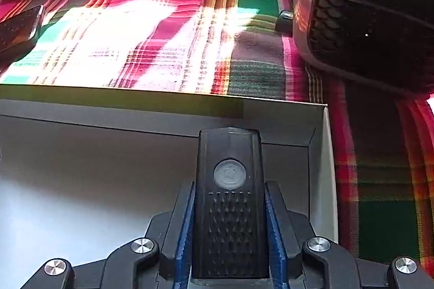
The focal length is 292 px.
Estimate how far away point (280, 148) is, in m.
0.151
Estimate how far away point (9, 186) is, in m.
0.139
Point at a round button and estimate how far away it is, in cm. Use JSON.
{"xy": [230, 174], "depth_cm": 11.4}
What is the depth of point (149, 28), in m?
0.225
